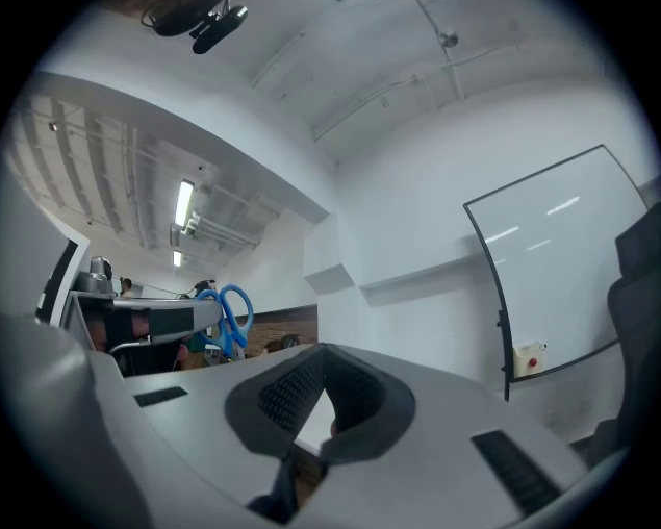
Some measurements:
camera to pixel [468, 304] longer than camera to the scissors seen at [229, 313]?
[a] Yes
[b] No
[a]

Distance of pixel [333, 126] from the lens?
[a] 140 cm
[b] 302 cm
[a]

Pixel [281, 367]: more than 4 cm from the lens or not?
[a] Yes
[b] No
[a]

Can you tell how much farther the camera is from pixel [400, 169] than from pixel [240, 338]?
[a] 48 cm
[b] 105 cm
[b]

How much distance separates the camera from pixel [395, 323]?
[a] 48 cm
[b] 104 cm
[b]

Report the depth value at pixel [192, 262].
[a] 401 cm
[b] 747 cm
[a]

